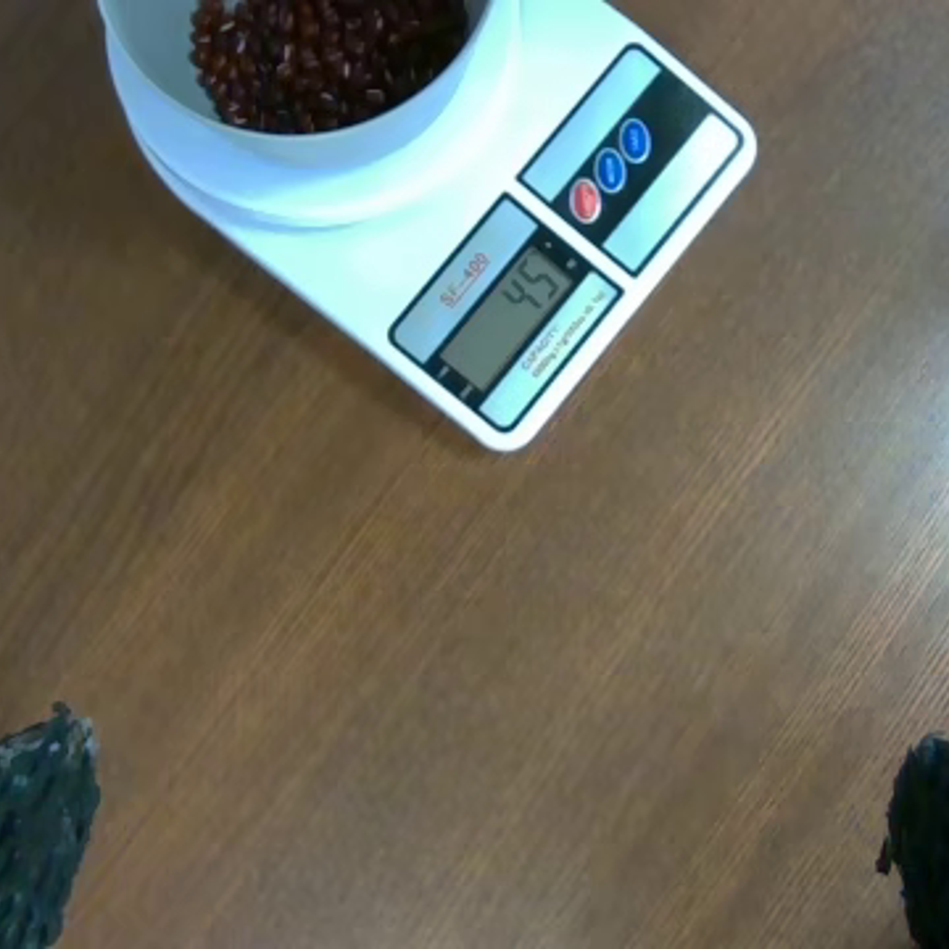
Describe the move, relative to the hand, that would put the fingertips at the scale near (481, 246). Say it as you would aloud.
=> one centimetre left, one centimetre up and twenty-four centimetres forward
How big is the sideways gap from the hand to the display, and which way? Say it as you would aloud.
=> one centimetre right
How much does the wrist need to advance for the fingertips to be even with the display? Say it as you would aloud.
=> twenty-three centimetres
